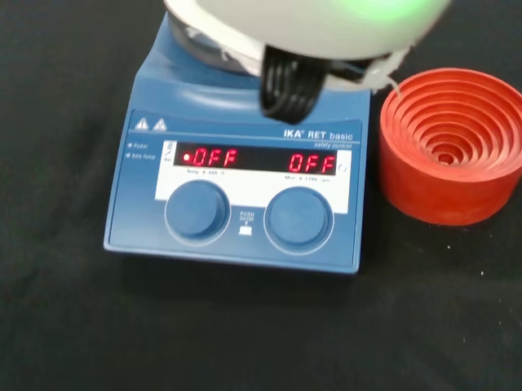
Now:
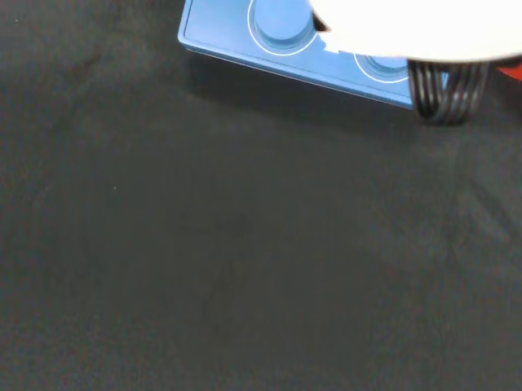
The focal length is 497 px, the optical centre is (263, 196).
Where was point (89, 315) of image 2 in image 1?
out of view
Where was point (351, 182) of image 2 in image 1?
[288, 358]
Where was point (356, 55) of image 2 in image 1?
[268, 233]
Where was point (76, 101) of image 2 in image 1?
[14, 320]
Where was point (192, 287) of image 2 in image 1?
out of view
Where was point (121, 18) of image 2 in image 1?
[59, 232]
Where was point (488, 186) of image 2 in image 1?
[425, 340]
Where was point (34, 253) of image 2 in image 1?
out of view
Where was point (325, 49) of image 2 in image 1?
[240, 232]
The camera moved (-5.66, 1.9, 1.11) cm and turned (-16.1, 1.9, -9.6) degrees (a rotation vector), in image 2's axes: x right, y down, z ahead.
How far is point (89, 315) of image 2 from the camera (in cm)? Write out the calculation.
In image 1: out of view, so can't triangulate
Depth by eye: about 26.6 cm
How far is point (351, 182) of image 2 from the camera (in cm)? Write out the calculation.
In image 1: (288, 358)
Lens distortion: small
Corrected for the turn = (288, 358) rotated by (16.1, -1.9, 9.6) degrees = (256, 214)
Shift in x = 256 - 351 = -95 px
Pixels from centre = 256 - 263 = -7 px
Depth = (focal length * move right - pixels from centre * move ahead) / shift = (497 * (-5.66) - (-7) * 1.11) / (-95) = (-2813.02 - (-7.77)) / (-95) = -2805.25 / (-95) = 29.5 cm
